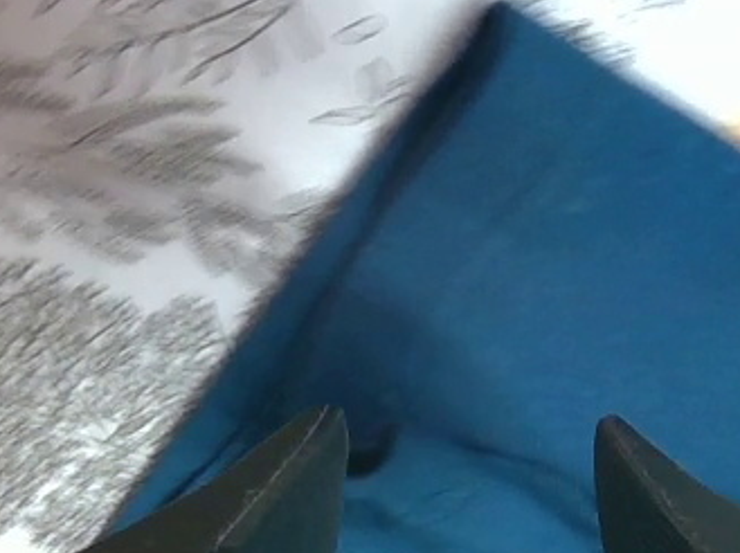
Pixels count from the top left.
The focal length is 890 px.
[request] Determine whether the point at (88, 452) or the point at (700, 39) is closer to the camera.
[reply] The point at (700, 39)
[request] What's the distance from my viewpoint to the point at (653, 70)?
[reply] About 0.166 m
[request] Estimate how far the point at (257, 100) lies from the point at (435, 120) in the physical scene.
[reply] About 0.033 m
